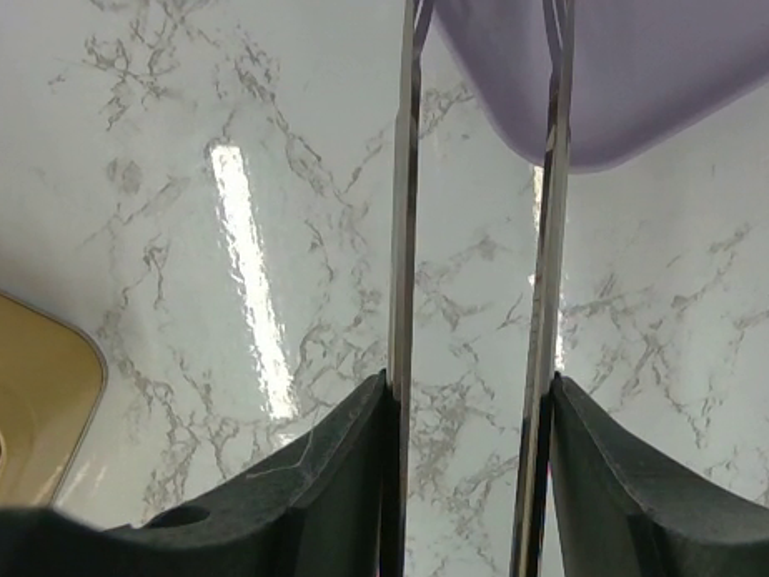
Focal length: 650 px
How far should the hand move laterally to line up with the purple tray at (696, 17)?
(A) 0.076m to the left
(B) 0.076m to the right
B
Is the gold tray at (14, 399) left or right of the robot hand?
(A) left
(B) right
A
How far away along the pointing direction is the purple tray at (696, 17) from the gripper fingertips?
(A) 0.083m
(B) 0.205m
(C) 0.131m
(D) 0.323m
C
Robot self-check: advance 0.02m in gripper direction; still short of the gold tray at (14, 399)?
(A) Yes
(B) No
A
